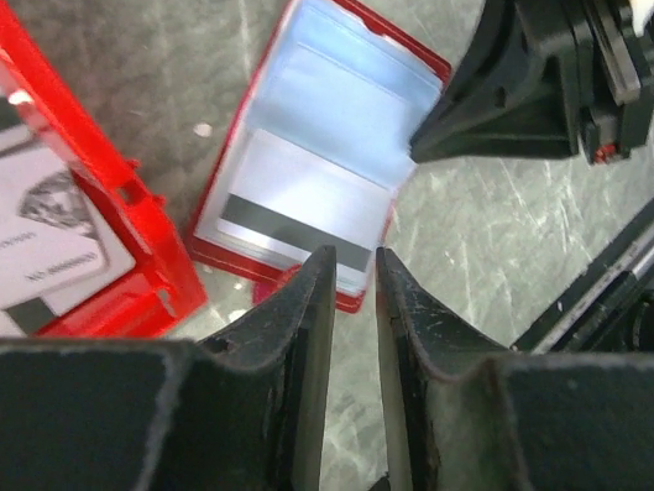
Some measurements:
How far would the fingers have to move in a straight line to touch the pale credit card at <32, 243>? Use m. Roughly is fine. Answer in JSON.
Answer: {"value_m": 0.14}
